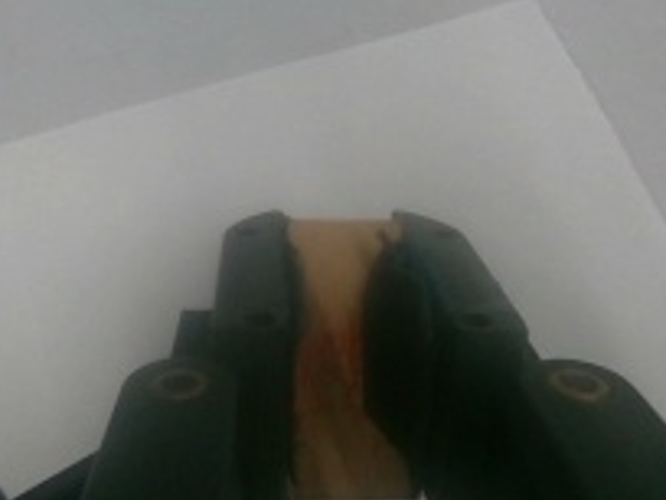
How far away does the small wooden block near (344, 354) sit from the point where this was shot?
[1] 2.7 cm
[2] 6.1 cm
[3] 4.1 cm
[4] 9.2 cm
[4] 9.2 cm
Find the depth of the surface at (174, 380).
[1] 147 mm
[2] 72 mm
[2] 72 mm
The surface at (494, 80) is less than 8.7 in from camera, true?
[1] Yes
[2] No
[1] Yes
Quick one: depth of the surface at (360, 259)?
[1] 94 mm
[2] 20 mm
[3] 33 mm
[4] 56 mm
[1] 94 mm
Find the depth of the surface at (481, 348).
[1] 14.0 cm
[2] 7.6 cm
[2] 7.6 cm
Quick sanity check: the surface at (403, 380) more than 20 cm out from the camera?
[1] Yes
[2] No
[2] No
